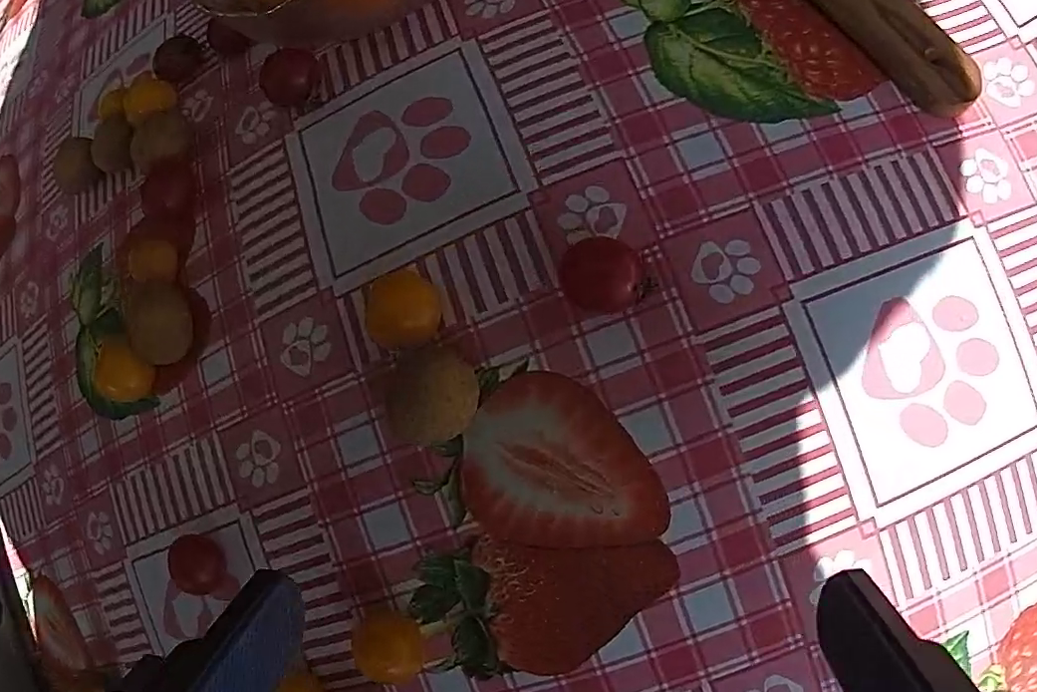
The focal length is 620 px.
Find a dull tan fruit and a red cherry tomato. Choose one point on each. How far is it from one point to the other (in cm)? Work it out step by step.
Dull tan fruit: pixel (431, 393), depth ≈ 15.7 cm
Red cherry tomato: pixel (603, 271), depth ≈ 15.6 cm
Gap across the image ≈ 5.4 cm
Depth gap = 15.7 − 15.6 = 0.1 cm
Straight-line distance = √(gap across the image² + depth gap²) = √(5.4² + 0.1²) = 5.4 cm
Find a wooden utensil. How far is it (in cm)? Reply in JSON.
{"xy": [869, 6], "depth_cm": 15.2}
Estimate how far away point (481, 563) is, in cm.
17.3
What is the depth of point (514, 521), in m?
0.171
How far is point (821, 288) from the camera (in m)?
0.161
